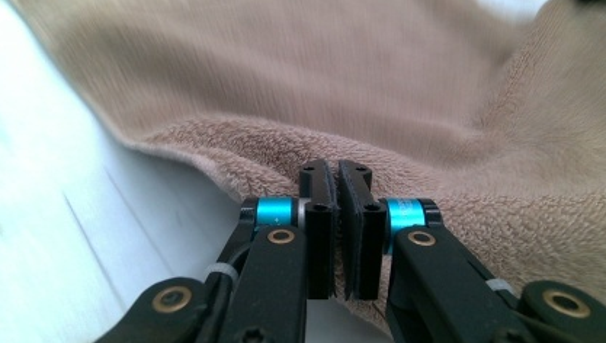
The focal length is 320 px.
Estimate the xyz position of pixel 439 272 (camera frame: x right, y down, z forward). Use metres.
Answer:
(0.026, 0.020, 0.061)

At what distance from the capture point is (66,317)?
11.4 centimetres

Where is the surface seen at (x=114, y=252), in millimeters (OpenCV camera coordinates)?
(-78, 33, 129)

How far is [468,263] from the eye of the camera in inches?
2.64

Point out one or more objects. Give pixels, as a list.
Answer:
- towel (285, 77)

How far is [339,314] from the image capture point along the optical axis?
0.117m

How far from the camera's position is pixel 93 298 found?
0.388ft

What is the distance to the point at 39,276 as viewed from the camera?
121 millimetres

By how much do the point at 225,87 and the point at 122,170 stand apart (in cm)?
6.9

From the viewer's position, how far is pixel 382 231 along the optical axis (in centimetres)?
8.0

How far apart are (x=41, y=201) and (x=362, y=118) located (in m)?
0.164

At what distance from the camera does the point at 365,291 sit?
0.083 metres

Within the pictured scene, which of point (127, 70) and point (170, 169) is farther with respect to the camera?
point (127, 70)

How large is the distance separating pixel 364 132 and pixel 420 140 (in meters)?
0.034

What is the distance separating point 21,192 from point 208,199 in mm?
82

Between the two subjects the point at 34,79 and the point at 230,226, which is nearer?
the point at 230,226

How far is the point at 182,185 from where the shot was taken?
0.149 metres

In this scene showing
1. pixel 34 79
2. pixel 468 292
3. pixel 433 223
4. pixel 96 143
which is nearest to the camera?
pixel 468 292
